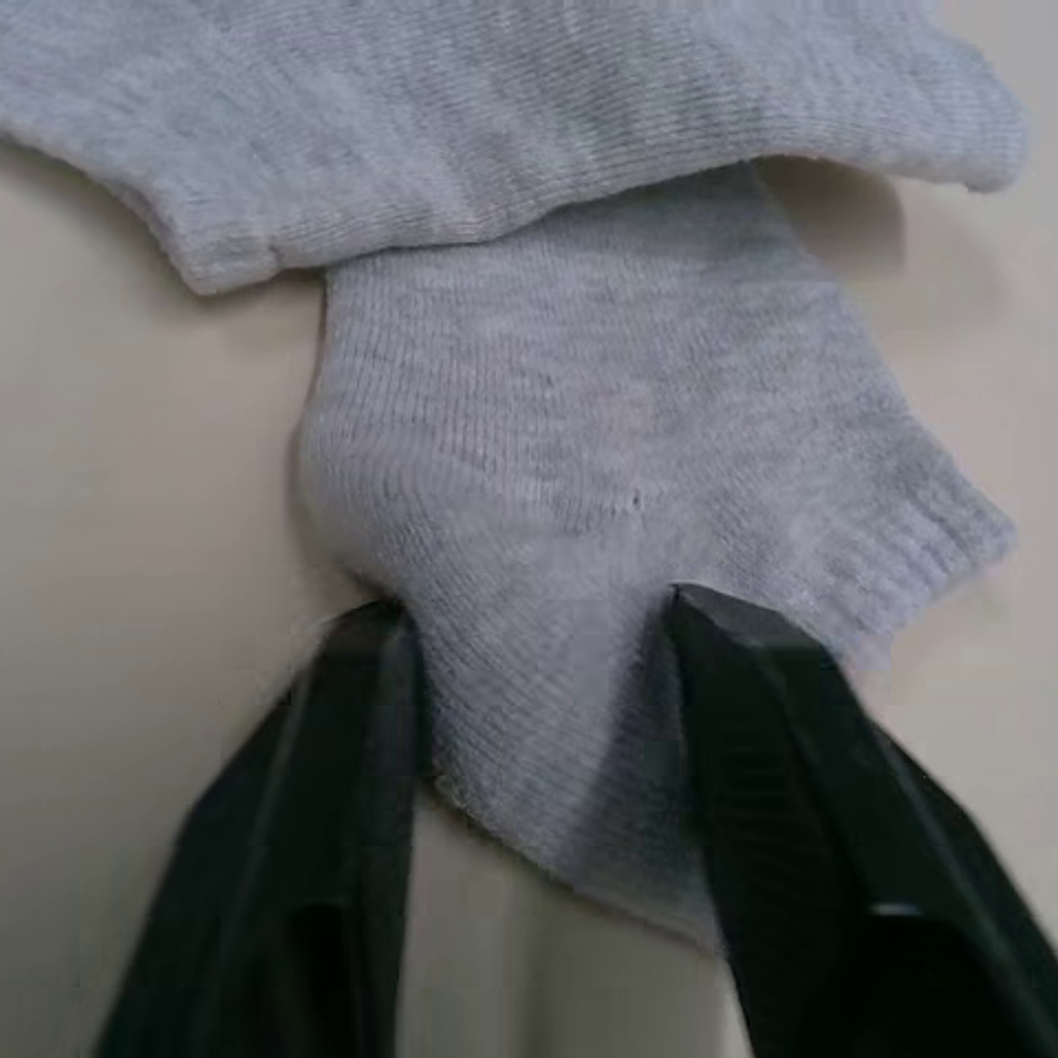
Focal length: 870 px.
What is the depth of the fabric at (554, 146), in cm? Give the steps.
Actual size: about 14.2 cm
Edge pixels: (31, 146), (1021, 146)
Size in pixels = 1021 - 31 = 990 px
Depth = focal length * actual size / size in pixels = 870 * 14.2 / 990 = 12.5 cm
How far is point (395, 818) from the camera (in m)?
0.072
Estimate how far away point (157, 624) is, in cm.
9.7
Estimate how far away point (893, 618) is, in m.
0.103
